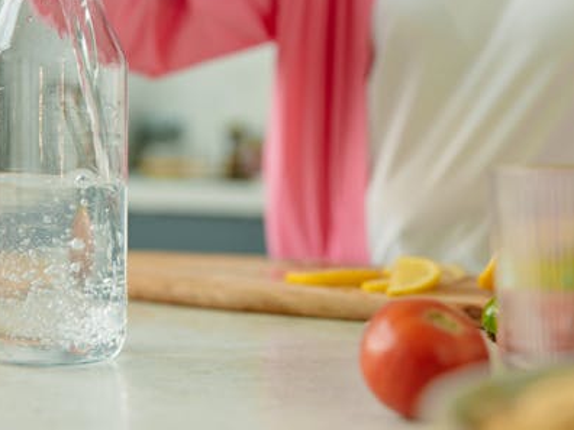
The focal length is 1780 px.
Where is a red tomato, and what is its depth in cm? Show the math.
Location: (416, 349)
Edges: (364, 378), (468, 319)
Span in pixels = √((468 − 364)² + (378 − 319)²) = 120 px
True span ≈ 6.2 cm
Distance from the camera = focal length × true span / span in pixels = 1780 × 6.2 / 120 = 92.0 cm
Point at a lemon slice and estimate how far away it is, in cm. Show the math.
Location: (334, 277)
Edges: (284, 278), (381, 274)
Span in pixels = √((381 − 284)² + (278 − 274)²) = 97 px
True span ≈ 6.8 cm
Distance from the camera = focal length × true span / span in pixels = 1780 × 6.8 / 97 = 124.8 cm
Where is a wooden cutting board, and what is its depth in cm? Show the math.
Location: (264, 288)
Edges: (131, 274), (481, 306)
Span in pixels = √((481 − 131)² + (306 − 274)²) = 351 px
True span ≈ 25.0 cm
Distance from the camera = focal length × true span / span in pixels = 1780 × 25.0 / 351 = 126.8 cm
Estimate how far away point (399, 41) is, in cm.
146.6
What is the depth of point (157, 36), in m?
1.53
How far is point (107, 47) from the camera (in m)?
1.05
